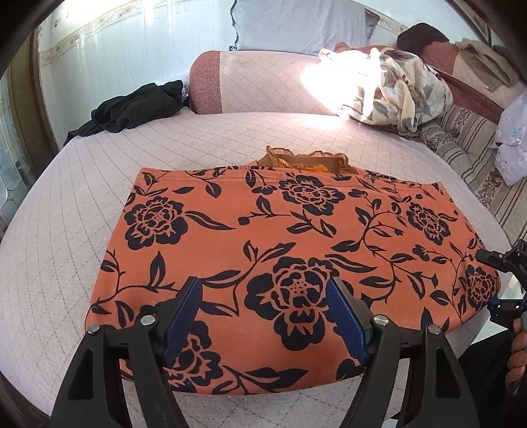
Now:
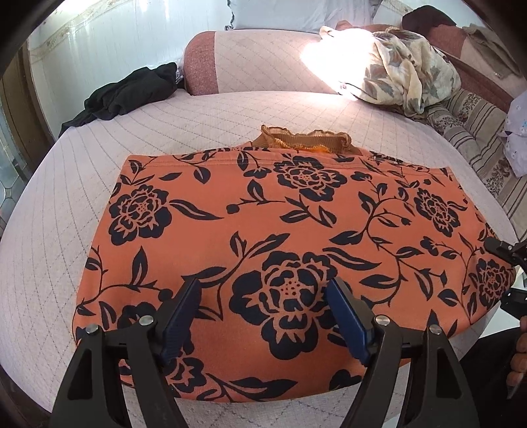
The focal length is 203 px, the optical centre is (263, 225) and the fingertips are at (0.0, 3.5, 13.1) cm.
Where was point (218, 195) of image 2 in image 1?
[230, 208]
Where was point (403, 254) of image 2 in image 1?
[397, 260]
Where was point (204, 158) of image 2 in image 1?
[214, 175]
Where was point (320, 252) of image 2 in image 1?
[323, 257]
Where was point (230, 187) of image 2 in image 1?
[240, 201]
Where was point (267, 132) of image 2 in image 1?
[271, 152]
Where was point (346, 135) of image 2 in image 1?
[343, 155]
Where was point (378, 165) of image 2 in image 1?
[373, 183]
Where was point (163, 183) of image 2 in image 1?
[178, 196]
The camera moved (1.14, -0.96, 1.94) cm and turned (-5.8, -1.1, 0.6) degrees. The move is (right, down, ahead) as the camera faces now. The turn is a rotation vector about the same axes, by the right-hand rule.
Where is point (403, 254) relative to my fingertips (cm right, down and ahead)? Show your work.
Same point in image 1: (397, 260)
Lens distortion: too large to triangulate
Depth ≈ 14.0 cm
Right of the camera ≈ 11.9 cm
Down from the camera ≈ 2.4 cm
Offset = (right, down, depth) − fingertips = (11.9, 2.4, 14.0) − (0.0, 3.5, 13.1) = (11.9, -1.1, 0.9) cm
Between the fingers? no
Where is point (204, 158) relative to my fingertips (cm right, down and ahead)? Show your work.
Same point in image 1: (214, 175)
Lens distortion: too large to triangulate
Depth ≈ 21.7 cm
Right of the camera ≈ -6.8 cm
Down from the camera ≈ -7.7 cm
Offset = (right, down, depth) − fingertips = (-6.8, -7.7, 21.7) − (0.0, 3.5, 13.1) = (-6.8, -11.2, 8.6) cm
Between the fingers? no
